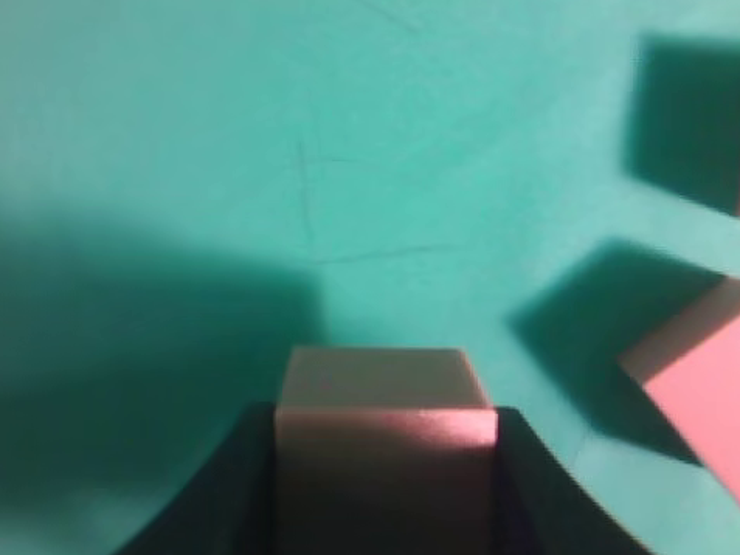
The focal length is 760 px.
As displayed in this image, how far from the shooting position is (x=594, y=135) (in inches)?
6.39

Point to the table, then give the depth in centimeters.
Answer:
(118, 79), 17.9 centimeters

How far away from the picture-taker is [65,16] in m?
0.180

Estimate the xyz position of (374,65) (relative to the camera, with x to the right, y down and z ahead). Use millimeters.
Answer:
(1, -48, 169)

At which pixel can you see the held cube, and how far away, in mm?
(382, 492), 107 mm

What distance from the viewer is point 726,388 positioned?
0.134 m

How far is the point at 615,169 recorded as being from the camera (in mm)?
162

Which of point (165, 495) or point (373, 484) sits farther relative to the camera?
point (165, 495)

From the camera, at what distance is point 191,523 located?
8.5 cm

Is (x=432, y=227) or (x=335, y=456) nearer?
(x=335, y=456)

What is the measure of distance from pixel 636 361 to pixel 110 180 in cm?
12.4

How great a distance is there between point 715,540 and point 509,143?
0.096 metres

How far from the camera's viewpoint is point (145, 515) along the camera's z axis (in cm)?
18.3

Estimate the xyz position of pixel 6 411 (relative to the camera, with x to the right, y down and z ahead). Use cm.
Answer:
(-8.7, 3.2, 18.7)

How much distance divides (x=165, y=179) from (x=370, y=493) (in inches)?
3.98

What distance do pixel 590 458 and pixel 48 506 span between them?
0.414ft

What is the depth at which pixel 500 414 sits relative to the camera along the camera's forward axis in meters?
0.114

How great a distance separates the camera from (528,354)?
0.547ft
